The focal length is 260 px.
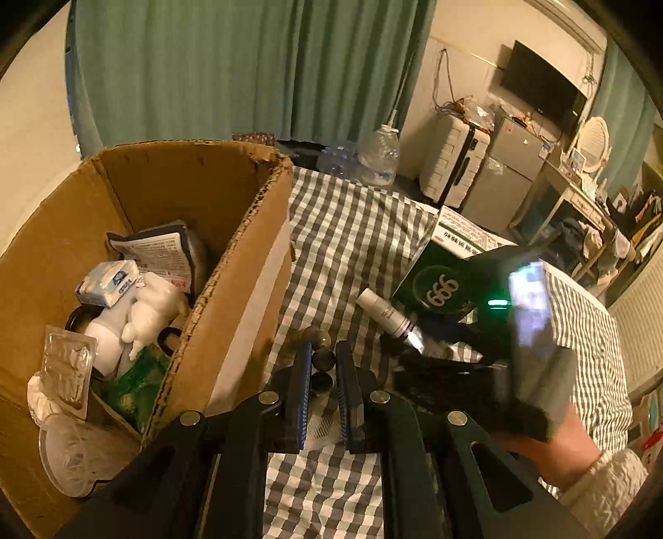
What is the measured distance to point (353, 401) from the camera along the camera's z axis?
76 millimetres

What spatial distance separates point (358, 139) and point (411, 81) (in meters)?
0.616

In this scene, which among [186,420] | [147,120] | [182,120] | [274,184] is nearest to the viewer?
[186,420]

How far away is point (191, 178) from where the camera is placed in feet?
0.566

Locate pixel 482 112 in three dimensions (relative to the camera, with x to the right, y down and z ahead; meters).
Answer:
(0.946, -1.008, 1.043)

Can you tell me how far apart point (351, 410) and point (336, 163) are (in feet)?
4.873

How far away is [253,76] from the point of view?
1.106 meters

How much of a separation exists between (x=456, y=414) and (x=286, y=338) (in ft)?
0.535

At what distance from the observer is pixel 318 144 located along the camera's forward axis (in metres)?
1.819

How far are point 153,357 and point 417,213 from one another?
33.6 cm

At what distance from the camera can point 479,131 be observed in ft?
3.466

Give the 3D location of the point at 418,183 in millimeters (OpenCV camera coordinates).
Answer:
(703, -728, 1689)

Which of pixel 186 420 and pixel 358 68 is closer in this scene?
pixel 186 420

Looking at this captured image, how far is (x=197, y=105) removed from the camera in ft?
2.501

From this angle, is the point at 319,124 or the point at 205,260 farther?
the point at 319,124

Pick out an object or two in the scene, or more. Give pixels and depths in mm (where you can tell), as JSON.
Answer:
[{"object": "bead bracelet", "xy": [322, 359]}, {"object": "carton", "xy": [232, 265], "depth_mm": 106}]

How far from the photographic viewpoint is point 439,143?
128.1 centimetres

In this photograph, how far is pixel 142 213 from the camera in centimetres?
20.5
